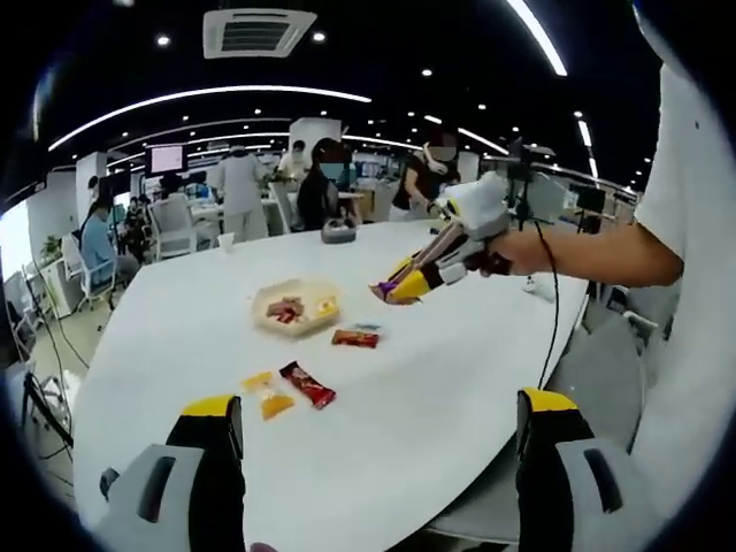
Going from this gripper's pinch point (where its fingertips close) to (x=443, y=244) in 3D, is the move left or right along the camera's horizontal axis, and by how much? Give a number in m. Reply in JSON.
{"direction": "right", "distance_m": 0.093}

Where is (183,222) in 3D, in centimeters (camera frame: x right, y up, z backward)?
(-167.8, 52.2, -160.2)

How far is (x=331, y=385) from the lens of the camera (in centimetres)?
34.9

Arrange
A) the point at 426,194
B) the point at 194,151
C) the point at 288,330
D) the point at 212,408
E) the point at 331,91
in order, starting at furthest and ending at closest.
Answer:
the point at 194,151 > the point at 331,91 > the point at 426,194 > the point at 288,330 > the point at 212,408

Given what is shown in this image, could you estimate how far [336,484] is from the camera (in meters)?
0.204

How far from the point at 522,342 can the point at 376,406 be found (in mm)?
350

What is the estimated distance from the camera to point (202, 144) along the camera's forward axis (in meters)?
4.132

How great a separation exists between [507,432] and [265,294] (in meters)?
0.567

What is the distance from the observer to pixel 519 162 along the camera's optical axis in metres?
1.682

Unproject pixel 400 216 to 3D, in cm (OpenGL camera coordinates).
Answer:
(18.5, 47.0, -170.6)

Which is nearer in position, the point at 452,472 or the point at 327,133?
the point at 452,472

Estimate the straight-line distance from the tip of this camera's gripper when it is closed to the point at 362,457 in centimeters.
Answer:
20.1

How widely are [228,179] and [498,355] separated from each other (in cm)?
245.4

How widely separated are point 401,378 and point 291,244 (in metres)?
0.818

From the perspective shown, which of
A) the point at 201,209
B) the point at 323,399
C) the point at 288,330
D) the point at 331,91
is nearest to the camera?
the point at 323,399

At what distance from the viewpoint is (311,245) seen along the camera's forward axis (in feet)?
3.262

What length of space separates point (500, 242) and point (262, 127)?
251.98 inches

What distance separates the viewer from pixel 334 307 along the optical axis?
0.519m

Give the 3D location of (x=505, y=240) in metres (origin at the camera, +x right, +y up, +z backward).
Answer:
(0.171, 0.054, -0.284)

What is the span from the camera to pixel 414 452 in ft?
0.817

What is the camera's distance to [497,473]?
0.210 meters

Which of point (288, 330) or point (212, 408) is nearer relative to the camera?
point (212, 408)

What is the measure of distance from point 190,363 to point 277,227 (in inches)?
108.65

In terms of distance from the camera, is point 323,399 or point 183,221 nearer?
point 323,399

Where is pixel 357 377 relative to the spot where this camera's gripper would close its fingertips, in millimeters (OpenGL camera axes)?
(-26, -102, -244)

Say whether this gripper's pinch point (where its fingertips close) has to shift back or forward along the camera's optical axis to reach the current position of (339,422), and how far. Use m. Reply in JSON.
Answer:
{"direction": "forward", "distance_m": 0.164}

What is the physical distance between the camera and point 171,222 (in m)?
1.552
